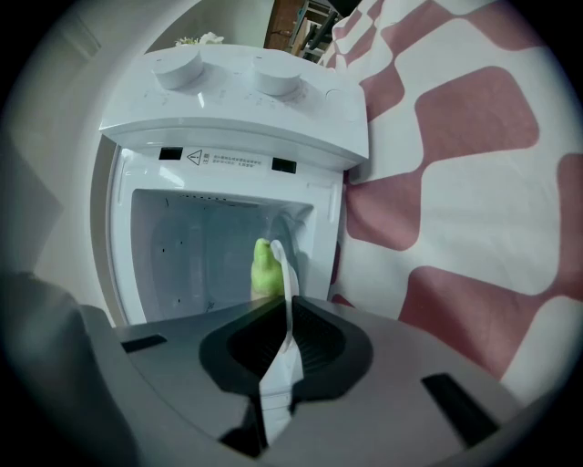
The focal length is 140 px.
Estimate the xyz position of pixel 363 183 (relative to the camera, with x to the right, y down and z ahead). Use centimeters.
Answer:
(7.5, -5.1, 13.2)

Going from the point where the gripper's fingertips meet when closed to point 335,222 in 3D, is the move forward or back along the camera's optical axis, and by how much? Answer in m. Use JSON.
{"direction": "forward", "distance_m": 0.035}

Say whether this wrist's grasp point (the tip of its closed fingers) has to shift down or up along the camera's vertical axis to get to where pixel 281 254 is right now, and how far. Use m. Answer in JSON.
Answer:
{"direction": "up", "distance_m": 0.035}

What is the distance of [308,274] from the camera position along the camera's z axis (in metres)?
0.140

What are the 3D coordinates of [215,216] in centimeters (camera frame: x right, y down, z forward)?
(-20.0, -4.0, 32.8)

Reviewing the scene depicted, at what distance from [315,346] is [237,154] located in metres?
0.157

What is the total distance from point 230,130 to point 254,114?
2.1 cm

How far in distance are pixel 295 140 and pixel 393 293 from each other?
14.3 centimetres

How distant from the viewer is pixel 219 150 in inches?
3.90

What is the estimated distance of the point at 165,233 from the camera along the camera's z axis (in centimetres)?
17.8

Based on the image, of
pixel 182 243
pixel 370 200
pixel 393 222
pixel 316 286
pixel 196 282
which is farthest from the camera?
pixel 196 282

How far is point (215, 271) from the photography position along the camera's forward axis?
0.346 m

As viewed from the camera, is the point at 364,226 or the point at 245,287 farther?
the point at 245,287

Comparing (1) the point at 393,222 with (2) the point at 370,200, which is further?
(2) the point at 370,200

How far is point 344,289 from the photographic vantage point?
14.9 cm

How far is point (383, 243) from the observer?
0.106 m

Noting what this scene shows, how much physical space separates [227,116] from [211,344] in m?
0.126

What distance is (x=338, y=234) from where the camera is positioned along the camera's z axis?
163 millimetres

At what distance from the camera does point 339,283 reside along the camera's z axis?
0.160m

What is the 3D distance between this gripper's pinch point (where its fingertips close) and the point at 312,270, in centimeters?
4.6

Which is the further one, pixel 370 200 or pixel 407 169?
pixel 370 200

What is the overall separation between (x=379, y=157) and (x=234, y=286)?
1.411ft

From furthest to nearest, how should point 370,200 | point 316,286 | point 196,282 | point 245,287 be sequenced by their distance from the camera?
point 245,287 → point 196,282 → point 316,286 → point 370,200

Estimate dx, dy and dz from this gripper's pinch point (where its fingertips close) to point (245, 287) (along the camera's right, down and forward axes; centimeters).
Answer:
(-13.2, 11.2, 27.1)

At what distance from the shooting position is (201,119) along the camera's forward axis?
0.066 metres

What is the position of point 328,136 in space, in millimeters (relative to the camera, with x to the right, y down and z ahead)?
(28, -74, 93)

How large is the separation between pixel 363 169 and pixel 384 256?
9.4 centimetres
